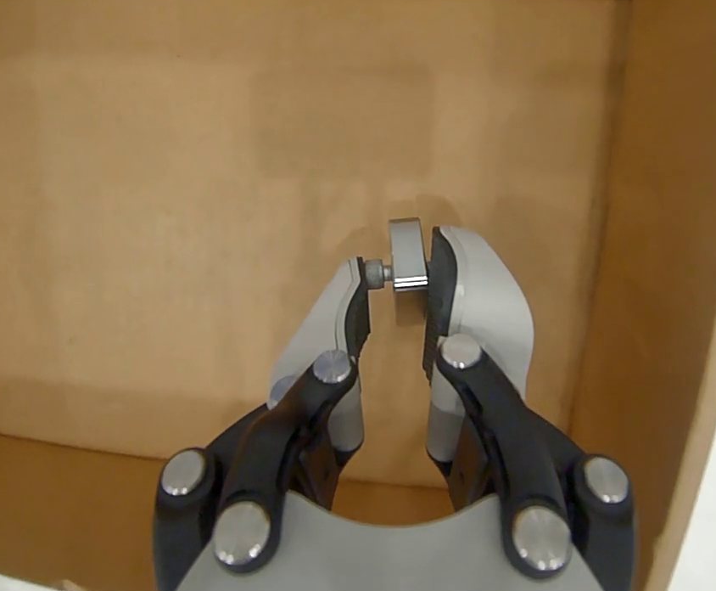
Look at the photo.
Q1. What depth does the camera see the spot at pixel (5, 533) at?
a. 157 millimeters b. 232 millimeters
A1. a

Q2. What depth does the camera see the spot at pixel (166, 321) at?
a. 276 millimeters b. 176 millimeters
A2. b

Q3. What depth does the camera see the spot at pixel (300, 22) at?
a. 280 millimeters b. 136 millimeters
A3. b

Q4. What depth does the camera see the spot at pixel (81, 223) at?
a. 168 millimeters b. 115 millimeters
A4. a

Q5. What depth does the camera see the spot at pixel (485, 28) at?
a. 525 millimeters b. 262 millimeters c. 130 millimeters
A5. c

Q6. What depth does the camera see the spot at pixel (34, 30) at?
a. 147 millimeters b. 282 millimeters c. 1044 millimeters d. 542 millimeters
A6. a

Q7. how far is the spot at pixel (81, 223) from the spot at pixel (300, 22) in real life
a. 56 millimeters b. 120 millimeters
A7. b

